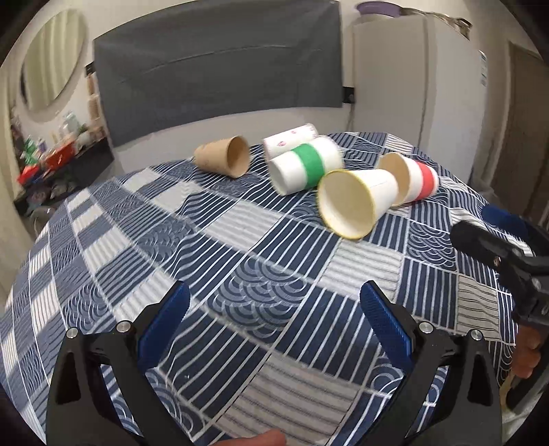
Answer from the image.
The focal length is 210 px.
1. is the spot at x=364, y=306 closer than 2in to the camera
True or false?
false
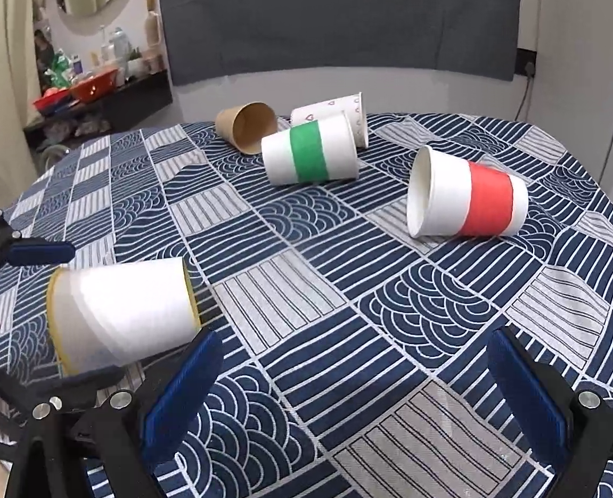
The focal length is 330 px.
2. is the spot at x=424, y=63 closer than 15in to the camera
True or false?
false
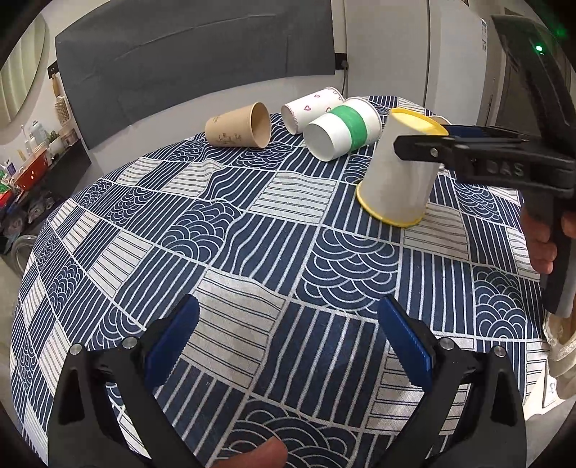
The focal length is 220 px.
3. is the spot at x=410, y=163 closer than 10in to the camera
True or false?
true
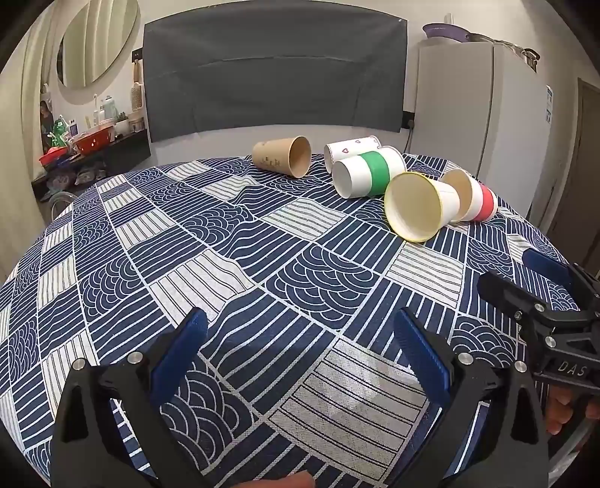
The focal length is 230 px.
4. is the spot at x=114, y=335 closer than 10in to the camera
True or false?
true
